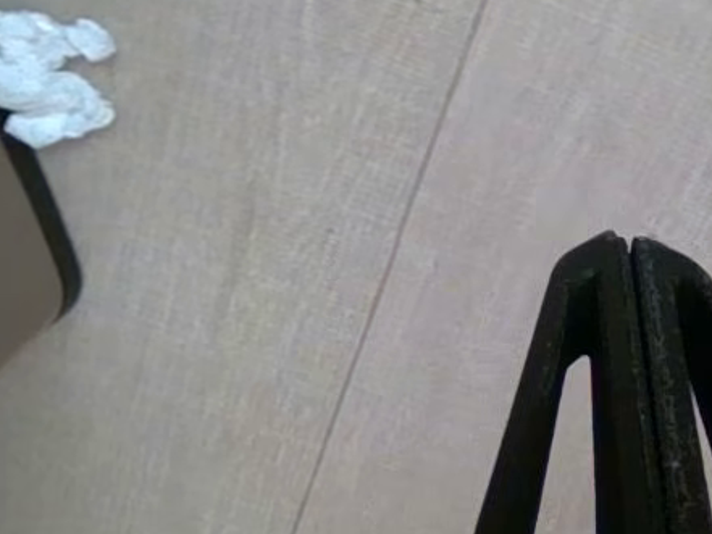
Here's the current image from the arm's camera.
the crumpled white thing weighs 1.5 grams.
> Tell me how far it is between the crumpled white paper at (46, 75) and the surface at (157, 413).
159 mm
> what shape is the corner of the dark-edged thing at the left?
its corner is rounded.
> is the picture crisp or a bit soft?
it's a bit soft and blurry.
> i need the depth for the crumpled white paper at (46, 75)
437 mm
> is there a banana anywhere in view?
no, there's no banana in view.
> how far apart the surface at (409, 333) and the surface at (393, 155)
80 mm
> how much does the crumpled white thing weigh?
it weighs 1.5 grams.
